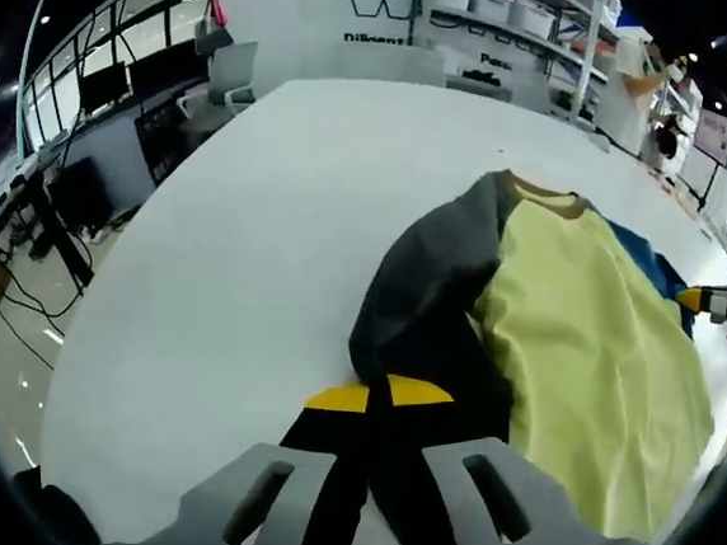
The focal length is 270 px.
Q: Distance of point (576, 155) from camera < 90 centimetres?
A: yes
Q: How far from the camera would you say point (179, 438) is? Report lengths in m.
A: approx. 0.103 metres
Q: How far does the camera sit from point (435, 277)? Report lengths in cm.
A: approx. 13.0 centimetres
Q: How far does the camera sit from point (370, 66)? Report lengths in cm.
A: approx. 81.0 centimetres
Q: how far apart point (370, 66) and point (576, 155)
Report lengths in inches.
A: approx. 31.1 inches
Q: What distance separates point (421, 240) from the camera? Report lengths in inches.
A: approx. 5.7 inches
